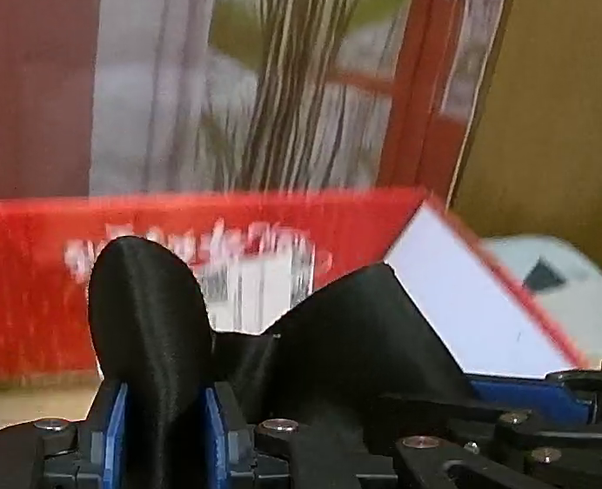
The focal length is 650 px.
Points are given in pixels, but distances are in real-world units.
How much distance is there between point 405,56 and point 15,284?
16.94 inches

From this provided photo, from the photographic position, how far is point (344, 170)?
0.64 meters

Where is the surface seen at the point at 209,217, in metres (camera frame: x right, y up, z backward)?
(-0.047, 0.014, -0.330)

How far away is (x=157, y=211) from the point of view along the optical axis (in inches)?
12.40

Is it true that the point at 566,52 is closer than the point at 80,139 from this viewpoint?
No

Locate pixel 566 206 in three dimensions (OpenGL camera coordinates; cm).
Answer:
(30.5, 4.1, -69.4)

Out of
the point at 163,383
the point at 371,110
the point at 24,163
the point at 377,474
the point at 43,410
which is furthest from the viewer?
the point at 371,110

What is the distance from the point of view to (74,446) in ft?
0.30

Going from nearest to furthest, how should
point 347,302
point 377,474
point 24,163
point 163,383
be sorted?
point 377,474
point 163,383
point 347,302
point 24,163

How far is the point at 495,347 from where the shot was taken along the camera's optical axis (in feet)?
1.05

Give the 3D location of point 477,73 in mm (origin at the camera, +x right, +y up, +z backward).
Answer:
(187, 172, -638)

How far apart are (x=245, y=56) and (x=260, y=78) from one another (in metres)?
0.03

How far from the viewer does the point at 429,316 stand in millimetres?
360

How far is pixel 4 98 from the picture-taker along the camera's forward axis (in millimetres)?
472

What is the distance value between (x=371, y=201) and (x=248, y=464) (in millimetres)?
285

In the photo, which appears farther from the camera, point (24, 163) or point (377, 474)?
point (24, 163)

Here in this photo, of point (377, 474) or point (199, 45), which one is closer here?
point (377, 474)

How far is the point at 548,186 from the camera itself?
0.69 m

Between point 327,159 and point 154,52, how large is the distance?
202 millimetres

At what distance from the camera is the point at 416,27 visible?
582 mm

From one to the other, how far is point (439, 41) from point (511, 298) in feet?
1.17

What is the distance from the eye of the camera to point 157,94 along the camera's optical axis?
0.53 meters

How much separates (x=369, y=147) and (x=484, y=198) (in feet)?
0.55
